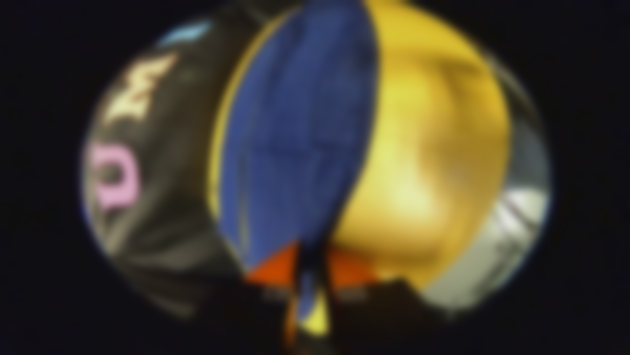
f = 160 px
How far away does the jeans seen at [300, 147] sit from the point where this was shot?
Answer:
144 mm.
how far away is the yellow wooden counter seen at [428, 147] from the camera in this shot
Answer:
72 mm.
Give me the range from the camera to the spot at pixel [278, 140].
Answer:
172 mm.
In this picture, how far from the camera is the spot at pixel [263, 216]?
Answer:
199 mm.
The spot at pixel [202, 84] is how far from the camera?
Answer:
389 mm.
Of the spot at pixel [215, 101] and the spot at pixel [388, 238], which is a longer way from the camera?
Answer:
The spot at pixel [215, 101].
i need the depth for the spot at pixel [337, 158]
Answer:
116 mm.
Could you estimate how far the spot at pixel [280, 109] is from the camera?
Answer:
171 mm.
